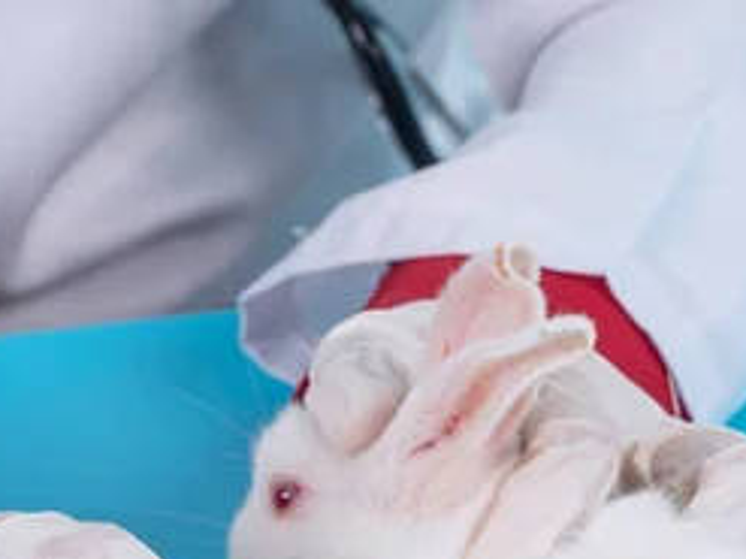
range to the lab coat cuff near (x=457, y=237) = 81.9 centimetres.
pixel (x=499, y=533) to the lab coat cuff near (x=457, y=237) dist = 18.1 centimetres.
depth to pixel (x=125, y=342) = 90.9 centimetres.
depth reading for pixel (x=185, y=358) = 89.9 centimetres.
